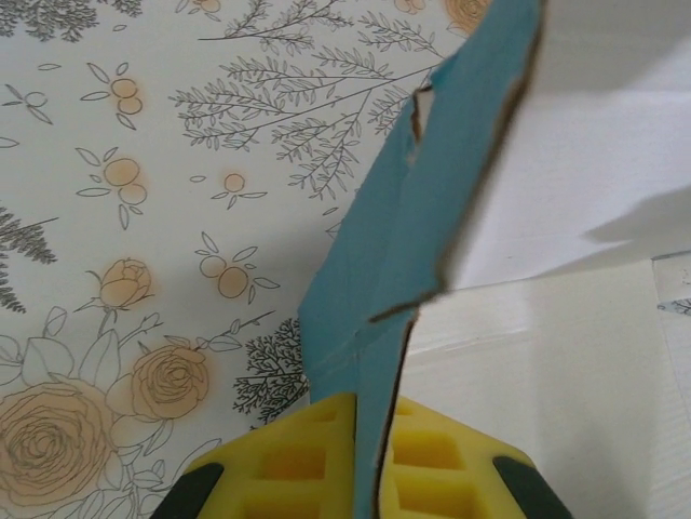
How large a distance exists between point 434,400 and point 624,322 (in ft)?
0.401

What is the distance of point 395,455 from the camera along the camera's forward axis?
0.072 meters

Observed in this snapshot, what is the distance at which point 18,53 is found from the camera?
0.163 m

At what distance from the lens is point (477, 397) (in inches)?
7.42

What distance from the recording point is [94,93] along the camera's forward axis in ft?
0.552

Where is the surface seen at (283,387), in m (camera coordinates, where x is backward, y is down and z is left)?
(-0.165, 0.050, 0.026)

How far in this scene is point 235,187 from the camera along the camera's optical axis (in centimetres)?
17.7

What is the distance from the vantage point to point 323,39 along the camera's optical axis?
208 millimetres

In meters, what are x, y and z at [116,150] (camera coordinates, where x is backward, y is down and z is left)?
(-0.166, -0.043, 0.093)

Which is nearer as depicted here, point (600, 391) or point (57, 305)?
point (57, 305)

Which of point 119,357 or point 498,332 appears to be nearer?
point 119,357

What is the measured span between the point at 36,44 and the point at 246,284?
0.415 ft

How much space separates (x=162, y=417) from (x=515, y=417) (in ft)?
0.493

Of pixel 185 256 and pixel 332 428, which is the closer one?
pixel 332 428

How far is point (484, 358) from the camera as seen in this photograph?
0.194 meters

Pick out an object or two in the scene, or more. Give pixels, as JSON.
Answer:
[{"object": "off-white inner panel", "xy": [561, 141]}]

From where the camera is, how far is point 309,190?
18.7 cm
